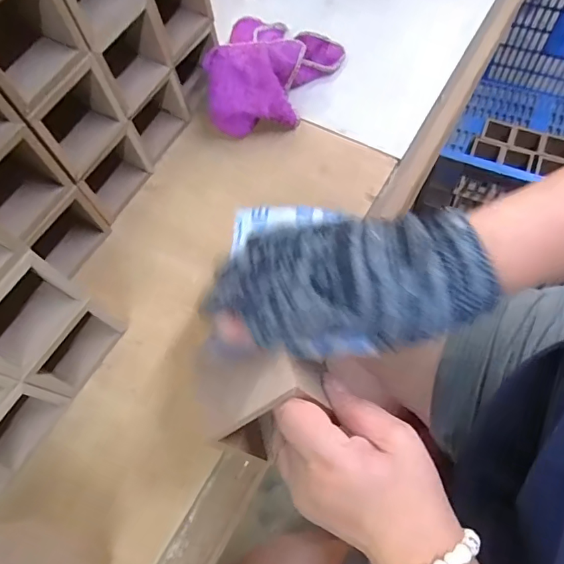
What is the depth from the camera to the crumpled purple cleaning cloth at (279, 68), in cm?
41.2
